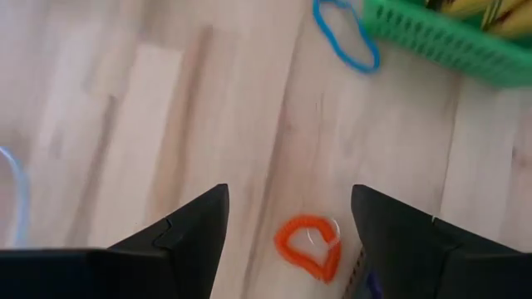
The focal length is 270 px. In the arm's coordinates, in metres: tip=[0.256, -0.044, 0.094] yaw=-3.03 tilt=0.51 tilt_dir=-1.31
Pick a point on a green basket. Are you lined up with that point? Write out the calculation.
Green basket: pixel (449, 37)
Where the gripper would land: (293, 197)
Gap right in the picture ≈ 0.103 m
Gap up in the picture ≈ 0.102 m
Picture right, in the arm's axes = (cos(yaw), sin(yaw)) = (cos(-3.03), sin(-3.03)) = (-0.994, -0.111)
Picture up, in the arm's axes = (-sin(yaw), cos(yaw)) = (0.111, -0.994)
Move = gap right · picture right + gap up · picture up = 0.103 · (-0.994, -0.111) + 0.102 · (0.111, -0.994) = (-0.091, -0.113) m
Target = tip + move = (0.256, -0.044) + (-0.091, -0.113) = (0.165, -0.157) m
Distance to move = √((-0.091)² + (-0.113)²) = 0.145 m
Lined up (within 0.02 m)? 0.145 ≥ 0.02, so no
